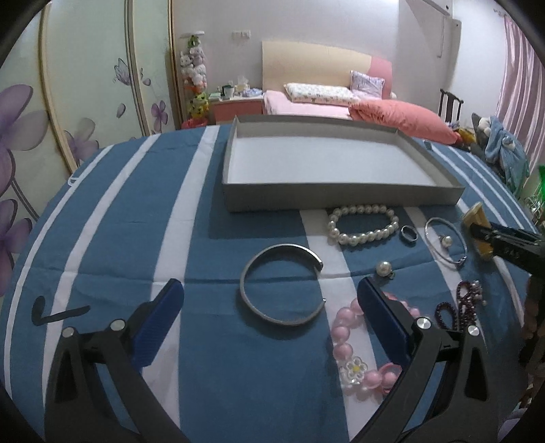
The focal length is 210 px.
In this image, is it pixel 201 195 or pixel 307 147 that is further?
pixel 307 147

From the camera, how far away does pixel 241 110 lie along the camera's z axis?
169.6 cm

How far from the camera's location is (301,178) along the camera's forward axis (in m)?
0.24

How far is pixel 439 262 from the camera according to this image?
6.35 inches

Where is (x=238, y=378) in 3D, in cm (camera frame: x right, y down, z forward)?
(-2.1, 9.7, 10.3)

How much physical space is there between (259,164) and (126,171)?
0.22 metres

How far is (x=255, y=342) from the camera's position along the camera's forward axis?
120 millimetres

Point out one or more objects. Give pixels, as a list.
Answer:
- silver cuff bangle (281,285)

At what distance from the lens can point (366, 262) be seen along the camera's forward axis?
0.17 metres

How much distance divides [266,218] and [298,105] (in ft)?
5.27

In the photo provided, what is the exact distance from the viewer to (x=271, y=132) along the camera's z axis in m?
0.33

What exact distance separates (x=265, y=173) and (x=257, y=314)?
0.561 feet

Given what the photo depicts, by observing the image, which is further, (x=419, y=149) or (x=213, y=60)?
(x=213, y=60)

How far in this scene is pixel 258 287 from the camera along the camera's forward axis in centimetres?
14.9

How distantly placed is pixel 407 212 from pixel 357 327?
0.519ft

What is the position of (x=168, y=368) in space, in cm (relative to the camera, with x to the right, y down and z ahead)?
(-6.9, 9.7, 10.1)

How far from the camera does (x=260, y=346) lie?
0.389ft

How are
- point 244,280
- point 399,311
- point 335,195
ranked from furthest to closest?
point 335,195, point 244,280, point 399,311
